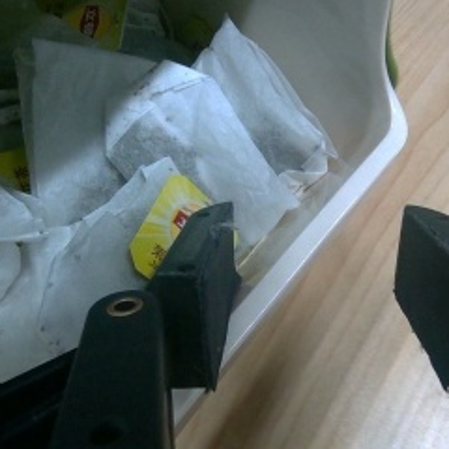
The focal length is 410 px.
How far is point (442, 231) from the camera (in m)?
0.09
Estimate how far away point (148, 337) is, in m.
0.06
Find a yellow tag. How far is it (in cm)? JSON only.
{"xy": [180, 201], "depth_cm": 11.5}
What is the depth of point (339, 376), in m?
0.15
